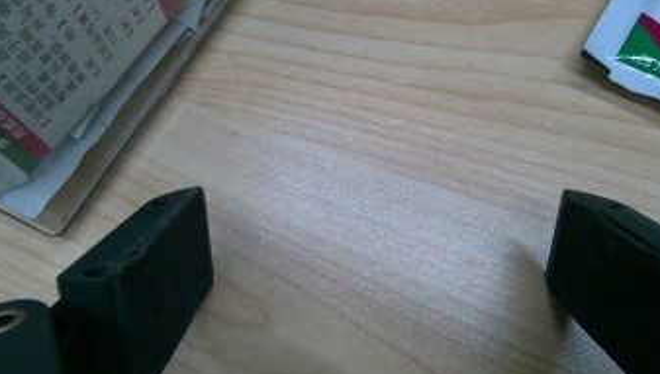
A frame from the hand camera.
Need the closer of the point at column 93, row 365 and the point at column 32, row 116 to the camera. Should be the point at column 93, row 365.
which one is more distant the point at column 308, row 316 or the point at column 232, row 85 It would be the point at column 232, row 85.
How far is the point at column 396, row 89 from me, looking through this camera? Depth: 12.7 cm.
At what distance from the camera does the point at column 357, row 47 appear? That's 13.5 cm.
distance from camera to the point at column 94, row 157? Maybe 10.7 cm.
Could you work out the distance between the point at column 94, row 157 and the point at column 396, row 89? Just about 8.3 cm.
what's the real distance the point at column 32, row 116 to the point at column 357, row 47 It's about 8.9 cm.
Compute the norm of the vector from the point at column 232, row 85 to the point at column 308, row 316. That's roughly 7.2 cm.
